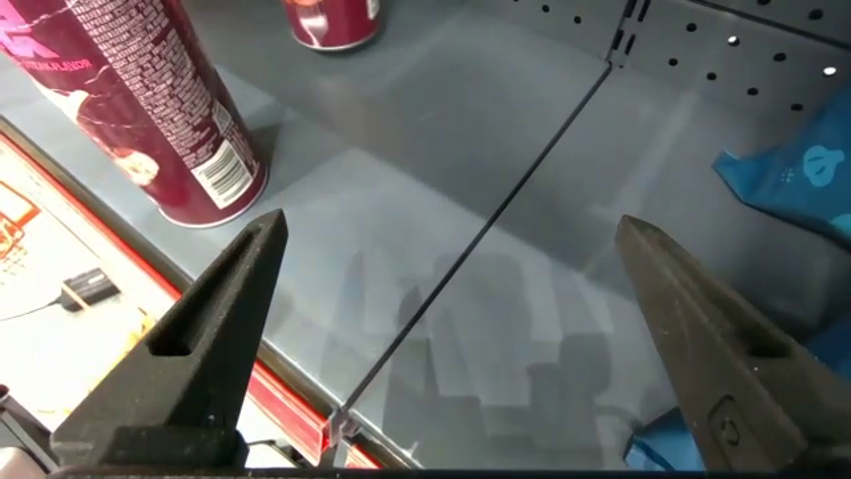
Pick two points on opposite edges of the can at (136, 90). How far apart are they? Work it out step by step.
True span ~ 6.4 cm
Edge pixels: (90, 137), (194, 34)
Span in pixels = sqrt((194 - 90)**2 + (137 - 34)**2) = 146 px
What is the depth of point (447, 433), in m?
0.198
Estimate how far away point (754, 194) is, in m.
0.243
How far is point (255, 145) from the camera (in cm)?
27.0
